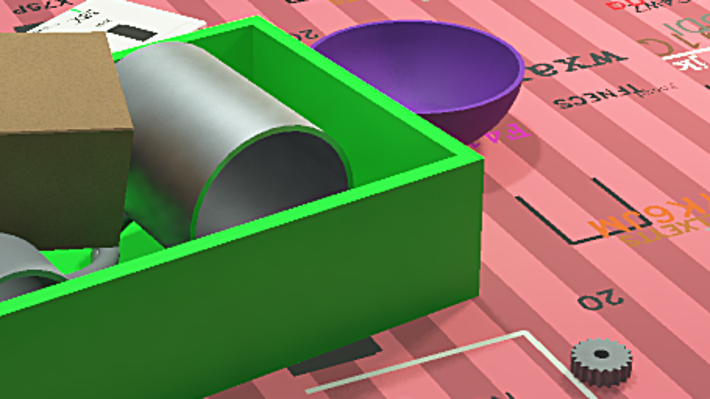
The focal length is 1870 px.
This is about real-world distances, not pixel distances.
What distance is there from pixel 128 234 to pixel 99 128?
0.157 m

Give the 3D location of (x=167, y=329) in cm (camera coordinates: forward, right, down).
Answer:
(80.0, -8.0, 5.5)

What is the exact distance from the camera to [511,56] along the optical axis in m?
1.048

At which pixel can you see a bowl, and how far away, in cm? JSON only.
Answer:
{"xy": [433, 70], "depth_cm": 108.5}

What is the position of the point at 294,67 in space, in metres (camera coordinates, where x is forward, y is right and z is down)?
(0.976, -0.032, -0.069)

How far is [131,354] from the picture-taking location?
794 mm

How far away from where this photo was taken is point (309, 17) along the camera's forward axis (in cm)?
119.6

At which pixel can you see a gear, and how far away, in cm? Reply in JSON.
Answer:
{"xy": [601, 362], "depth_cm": 83.9}

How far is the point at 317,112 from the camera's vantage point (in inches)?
38.12

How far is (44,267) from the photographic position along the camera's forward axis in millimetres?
799

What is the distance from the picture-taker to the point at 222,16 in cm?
119.8

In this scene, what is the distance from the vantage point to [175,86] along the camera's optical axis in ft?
2.874

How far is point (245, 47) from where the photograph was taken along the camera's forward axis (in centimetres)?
100.5
